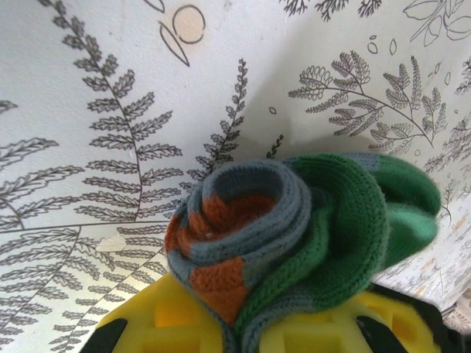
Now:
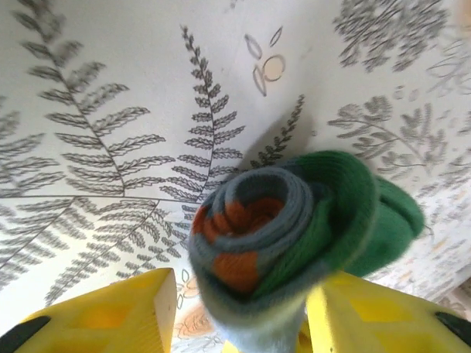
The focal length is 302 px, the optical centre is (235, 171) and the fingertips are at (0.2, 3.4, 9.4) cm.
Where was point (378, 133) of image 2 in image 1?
[358, 101]
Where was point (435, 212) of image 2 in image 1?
[447, 188]
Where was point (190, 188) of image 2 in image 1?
[121, 204]
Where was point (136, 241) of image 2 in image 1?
[67, 284]
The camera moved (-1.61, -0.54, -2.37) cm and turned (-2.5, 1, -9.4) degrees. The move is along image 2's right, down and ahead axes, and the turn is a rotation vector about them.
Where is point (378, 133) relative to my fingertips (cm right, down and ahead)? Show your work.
Match in image 1: (358, 101)
Lens distortion: small
Corrected for the turn = (358, 101) rotated by (2.5, -1, 9.4) degrees = (364, 108)
Disparity in y = 108 - 133 = -25 px
Pixels from centre = 108 - 171 = -63 px
Depth = (focal length × move down - pixels from centre × move ahead) / disparity = (302 × (-0.54) - (-63) × (-2.37)) / (-25) = (-163.08 - 149.31) / (-25) = -312.39 / (-25) = 12.5 cm
Right of the camera = (x - centre x) × depth / focal length = (378 - 235) × 12.5 / 302 = 5.9 cm
Down from the camera = (y - centre y) × depth / focal length = (133 - 171) × 12.5 / 302 = -1.6 cm
Offset = (right, down, depth) - fingertips = (5.9, -1.6, 12.5) - (0.2, 3.4, 9.4) = (5.7, -5.0, 3.1) cm
Is that point where the fingertips would close? no
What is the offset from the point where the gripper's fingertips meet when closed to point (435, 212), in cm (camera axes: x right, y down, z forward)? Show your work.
Match in image 1: (447, 188)
Lens distortion: small
Corrected for the turn = (447, 188) rotated by (2.5, -1, 9.4) degrees = (434, 208)
Disparity in y = 208 - 212 = -4 px, too small to triangulate
Depth by eye ≈ 22.8 cm
Right of the camera ≈ 15.3 cm
Down from the camera ≈ 3.1 cm
Offset = (right, down, depth) - fingertips = (15.3, 3.1, 22.8) - (0.2, 3.4, 9.4) = (15.1, -0.3, 13.4) cm
Is that point where the fingertips would close? no
